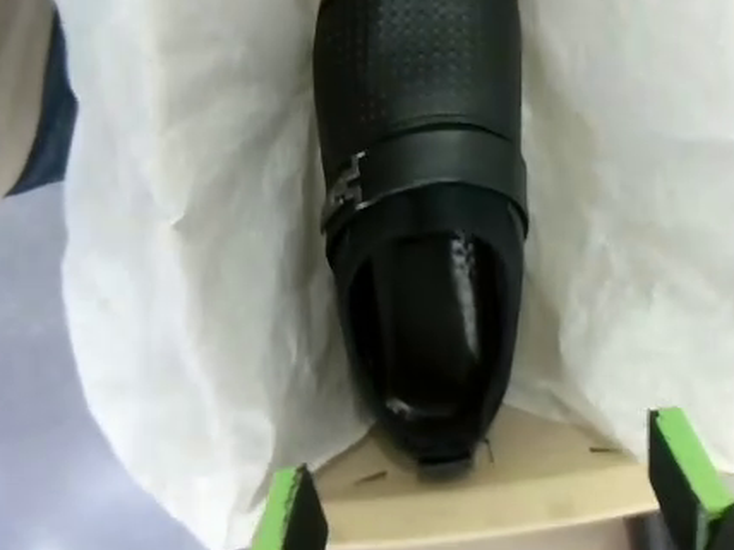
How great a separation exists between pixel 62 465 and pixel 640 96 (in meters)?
1.590

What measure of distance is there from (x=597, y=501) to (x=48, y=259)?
127.8 cm

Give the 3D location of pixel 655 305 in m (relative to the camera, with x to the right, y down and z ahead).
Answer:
(0.117, 0.013, 0.232)

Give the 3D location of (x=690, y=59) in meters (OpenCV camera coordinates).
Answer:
(0.111, -0.077, 0.187)

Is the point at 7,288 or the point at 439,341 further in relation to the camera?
the point at 7,288

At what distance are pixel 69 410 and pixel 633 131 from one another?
1.451 metres

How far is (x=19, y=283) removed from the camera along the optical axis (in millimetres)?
1252

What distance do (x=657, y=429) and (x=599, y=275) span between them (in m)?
0.131

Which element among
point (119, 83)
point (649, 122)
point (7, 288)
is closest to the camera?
point (119, 83)

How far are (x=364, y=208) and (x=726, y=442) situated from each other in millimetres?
172

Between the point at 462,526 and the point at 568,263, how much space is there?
0.385ft

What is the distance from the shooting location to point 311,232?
0.251 metres

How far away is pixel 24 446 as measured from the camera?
1.400 meters

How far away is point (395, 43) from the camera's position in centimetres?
20.2

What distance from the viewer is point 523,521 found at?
0.228 meters

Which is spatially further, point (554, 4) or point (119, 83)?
point (554, 4)

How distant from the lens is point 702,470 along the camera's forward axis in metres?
0.095

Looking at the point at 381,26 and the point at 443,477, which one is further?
the point at 443,477

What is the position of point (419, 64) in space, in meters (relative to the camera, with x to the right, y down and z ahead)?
(0.017, -0.072, 0.202)

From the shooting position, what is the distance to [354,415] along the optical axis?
27.1 centimetres

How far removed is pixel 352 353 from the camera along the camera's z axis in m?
0.232

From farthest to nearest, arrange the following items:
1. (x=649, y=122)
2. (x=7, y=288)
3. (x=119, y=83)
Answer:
(x=7, y=288) > (x=649, y=122) > (x=119, y=83)

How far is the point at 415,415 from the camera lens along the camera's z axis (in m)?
0.244
